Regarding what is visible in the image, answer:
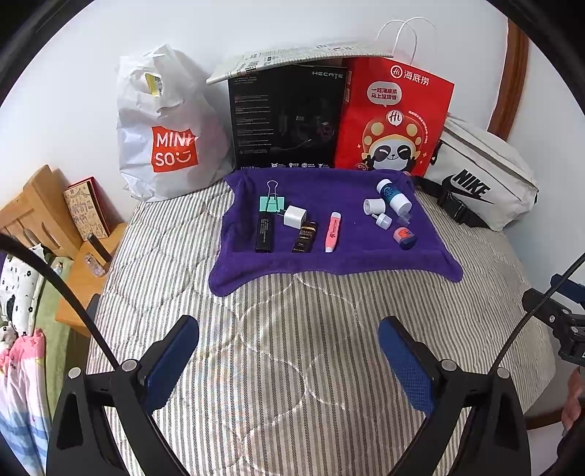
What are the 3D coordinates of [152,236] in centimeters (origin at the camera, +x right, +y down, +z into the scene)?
(-24.6, -3.2, 35.2)

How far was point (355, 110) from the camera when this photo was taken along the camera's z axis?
1.118ft

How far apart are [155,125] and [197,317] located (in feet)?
1.02

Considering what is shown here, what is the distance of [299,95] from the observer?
0.33 metres

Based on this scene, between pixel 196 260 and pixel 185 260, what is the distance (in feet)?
0.07

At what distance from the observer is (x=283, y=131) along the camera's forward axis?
1.265 feet

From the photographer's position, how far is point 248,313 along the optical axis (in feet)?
0.91

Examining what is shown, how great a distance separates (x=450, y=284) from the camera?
30.1 centimetres

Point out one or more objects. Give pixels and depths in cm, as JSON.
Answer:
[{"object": "striped bed", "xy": [256, 366], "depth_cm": 23.5}, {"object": "black tube", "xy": [265, 233], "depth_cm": 33.7}, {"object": "purple towel", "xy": [329, 264], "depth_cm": 29.5}]

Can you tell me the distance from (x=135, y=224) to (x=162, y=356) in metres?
0.41

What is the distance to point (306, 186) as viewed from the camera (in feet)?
1.37

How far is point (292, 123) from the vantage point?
373 millimetres

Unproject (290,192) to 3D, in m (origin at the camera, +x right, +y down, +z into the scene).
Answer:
(0.003, -0.117, 0.412)

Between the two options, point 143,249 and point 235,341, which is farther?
point 143,249

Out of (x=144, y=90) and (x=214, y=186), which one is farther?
(x=214, y=186)

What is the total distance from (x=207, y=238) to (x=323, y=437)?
1.079 ft

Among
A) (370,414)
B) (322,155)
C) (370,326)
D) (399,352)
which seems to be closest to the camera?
(399,352)

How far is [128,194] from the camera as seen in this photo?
552 mm
